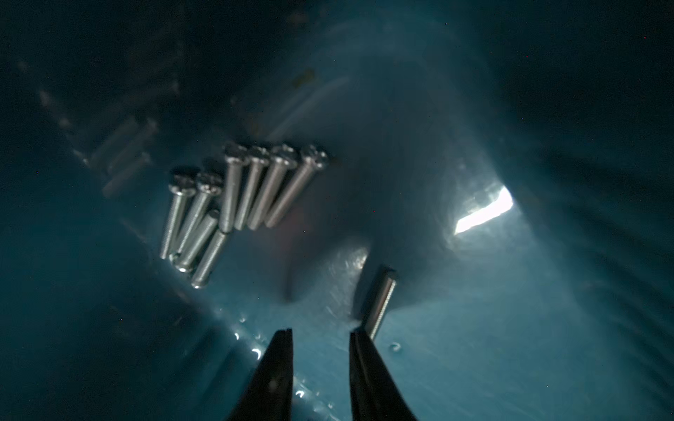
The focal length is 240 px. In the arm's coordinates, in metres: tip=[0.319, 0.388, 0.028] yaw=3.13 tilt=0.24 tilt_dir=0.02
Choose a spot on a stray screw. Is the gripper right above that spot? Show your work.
Stray screw: pixel (381, 302)
Going straight down, the gripper lands at: (339, 312)
Offset right in the image ≈ 0.019 m
Offset up in the image ≈ 0.009 m
Image right, in the arm's axes = (cos(yaw), sin(yaw)) = (cos(3.13), sin(3.13)) = (-1.000, 0.012)
Image up, in the arm's axes = (-sin(yaw), cos(yaw)) = (-0.012, -1.000)
Move = offset right * image right + offset up * image up = 0.019 * (-1.000, 0.012) + 0.009 * (-0.012, -1.000) = (-0.019, -0.009) m
New position = tip + move = (0.319, 0.388) + (-0.019, -0.009) = (0.300, 0.379) m
Length of the move = sqrt((-0.019)^2 + (-0.009)^2) = 0.021 m
Lined up (within 0.02 m)? 0.021 >= 0.02, so no
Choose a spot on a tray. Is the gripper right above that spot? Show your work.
Tray: pixel (474, 346)
Going straight down, the gripper lands at: (339, 312)
Offset right in the image ≈ 0.059 m
Offset up in the image ≈ -0.005 m
Image right, in the arm's axes = (cos(yaw), sin(yaw)) = (cos(3.13), sin(3.13)) = (-1.000, 0.012)
Image up, in the arm's axes = (-sin(yaw), cos(yaw)) = (-0.012, -1.000)
Move = offset right * image right + offset up * image up = 0.059 * (-1.000, 0.012) + (-0.005) * (-0.012, -1.000) = (-0.059, 0.006) m
New position = tip + move = (0.319, 0.388) + (-0.059, 0.006) = (0.260, 0.394) m
Length of the move = sqrt((-0.059)^2 + 0.006^2) = 0.059 m
Lined up (within 0.02 m)? 0.059 >= 0.02, so no
